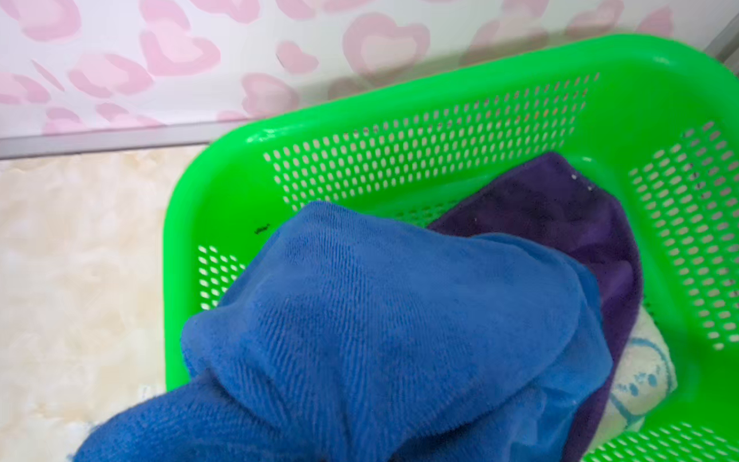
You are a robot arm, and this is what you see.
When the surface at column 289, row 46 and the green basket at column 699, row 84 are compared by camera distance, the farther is the surface at column 289, row 46.
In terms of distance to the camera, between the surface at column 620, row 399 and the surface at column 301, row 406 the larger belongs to the surface at column 620, row 399.
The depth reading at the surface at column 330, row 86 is 36.9 cm.
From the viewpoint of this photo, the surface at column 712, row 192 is 26.4 cm away.
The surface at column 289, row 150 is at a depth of 27.1 cm.
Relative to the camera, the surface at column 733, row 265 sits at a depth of 25.9 cm.
